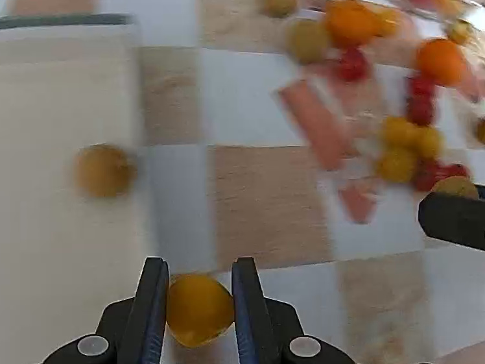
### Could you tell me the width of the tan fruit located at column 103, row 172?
roughly 2.8 centimetres

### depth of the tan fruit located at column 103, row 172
roughly 17.0 centimetres

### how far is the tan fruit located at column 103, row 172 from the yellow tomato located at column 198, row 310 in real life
roughly 8.4 centimetres

